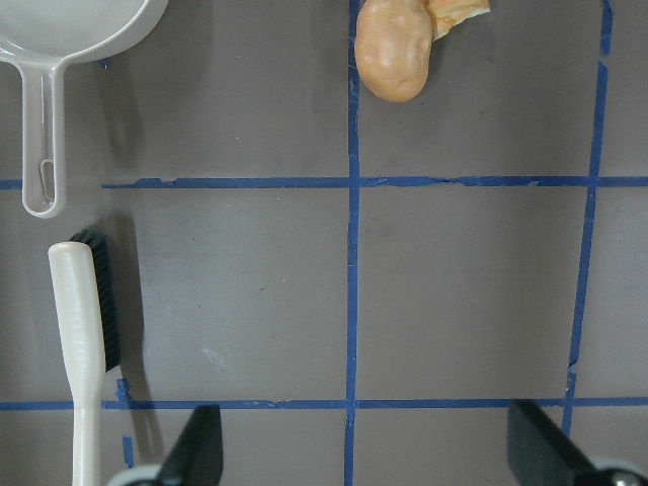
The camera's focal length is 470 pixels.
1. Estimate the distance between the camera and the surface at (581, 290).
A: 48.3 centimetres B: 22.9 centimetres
A
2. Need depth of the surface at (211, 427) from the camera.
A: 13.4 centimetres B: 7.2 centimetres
A
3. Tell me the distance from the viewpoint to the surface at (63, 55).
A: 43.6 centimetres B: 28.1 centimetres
A
